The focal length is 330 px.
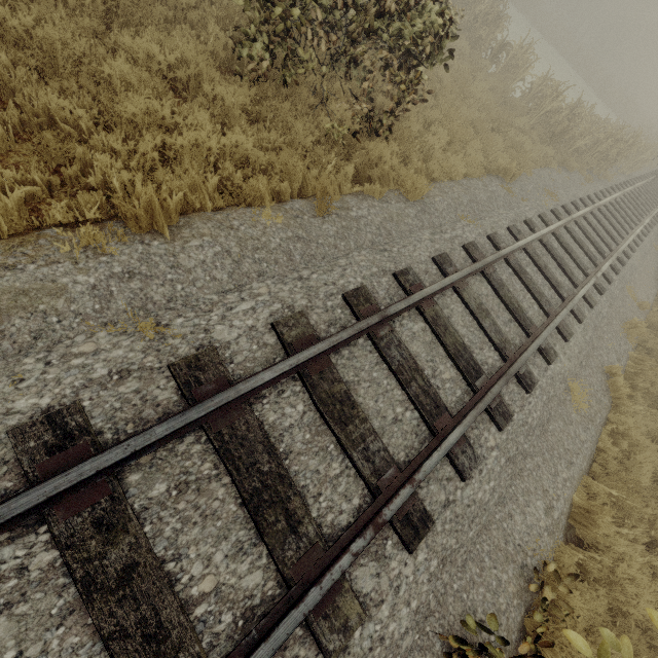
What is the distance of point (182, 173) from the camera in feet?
13.8

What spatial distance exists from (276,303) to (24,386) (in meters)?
2.08

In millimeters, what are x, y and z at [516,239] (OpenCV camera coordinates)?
(4030, -1932, 7066)

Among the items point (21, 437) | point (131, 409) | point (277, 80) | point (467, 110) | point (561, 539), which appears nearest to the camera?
point (21, 437)

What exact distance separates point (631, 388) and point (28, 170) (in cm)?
1136

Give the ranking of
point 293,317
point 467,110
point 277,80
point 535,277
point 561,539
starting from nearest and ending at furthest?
point 293,317 < point 561,539 < point 277,80 < point 535,277 < point 467,110

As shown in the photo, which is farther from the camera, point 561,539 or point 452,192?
point 452,192

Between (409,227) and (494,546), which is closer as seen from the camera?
(494,546)

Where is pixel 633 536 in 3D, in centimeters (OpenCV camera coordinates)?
(481, 327, 519)

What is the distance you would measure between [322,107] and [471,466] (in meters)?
6.61

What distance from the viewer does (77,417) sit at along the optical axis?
226cm

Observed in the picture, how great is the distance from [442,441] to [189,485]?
2462 millimetres

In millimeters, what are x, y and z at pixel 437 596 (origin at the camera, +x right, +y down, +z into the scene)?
(1011, 2496, 3066)

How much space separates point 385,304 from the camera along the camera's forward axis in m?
4.27

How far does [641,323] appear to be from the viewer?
8.18 m

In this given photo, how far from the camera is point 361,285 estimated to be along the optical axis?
4.23 metres

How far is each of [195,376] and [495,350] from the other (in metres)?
4.28

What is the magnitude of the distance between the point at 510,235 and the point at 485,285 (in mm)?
2209

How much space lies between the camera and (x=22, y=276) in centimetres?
269

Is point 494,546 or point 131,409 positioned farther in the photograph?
point 494,546

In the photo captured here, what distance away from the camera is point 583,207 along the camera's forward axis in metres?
10.8

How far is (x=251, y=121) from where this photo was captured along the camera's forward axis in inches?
217
